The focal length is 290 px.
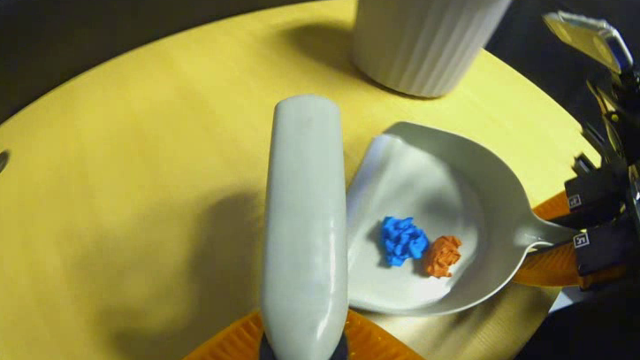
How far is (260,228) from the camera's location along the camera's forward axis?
21.1cm

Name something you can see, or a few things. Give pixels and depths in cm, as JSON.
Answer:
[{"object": "bin", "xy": [429, 10], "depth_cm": 19.9}, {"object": "yellow table", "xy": [114, 196], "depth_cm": 20.5}, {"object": "small white broom", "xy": [303, 222], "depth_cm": 11.3}, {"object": "dustpan", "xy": [433, 213], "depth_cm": 22.3}]

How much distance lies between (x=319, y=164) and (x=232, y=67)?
272 mm

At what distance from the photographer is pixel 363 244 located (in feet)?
0.683

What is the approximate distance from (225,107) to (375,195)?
18.6 centimetres

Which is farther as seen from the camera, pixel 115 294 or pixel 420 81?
pixel 420 81

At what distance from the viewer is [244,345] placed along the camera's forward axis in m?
0.095

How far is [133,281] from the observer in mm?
172

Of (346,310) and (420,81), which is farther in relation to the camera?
(420,81)

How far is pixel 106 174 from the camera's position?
0.215 m

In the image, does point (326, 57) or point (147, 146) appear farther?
point (326, 57)

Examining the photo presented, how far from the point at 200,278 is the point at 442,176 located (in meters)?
0.222

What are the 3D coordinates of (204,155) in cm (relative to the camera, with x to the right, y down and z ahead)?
(-10.6, -2.6, 24.4)

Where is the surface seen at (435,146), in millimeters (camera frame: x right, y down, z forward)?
(101, -33, 232)

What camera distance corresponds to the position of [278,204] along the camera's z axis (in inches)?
4.61

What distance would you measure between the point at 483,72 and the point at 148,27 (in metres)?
0.538

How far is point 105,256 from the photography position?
17.7cm

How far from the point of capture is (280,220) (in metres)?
0.114
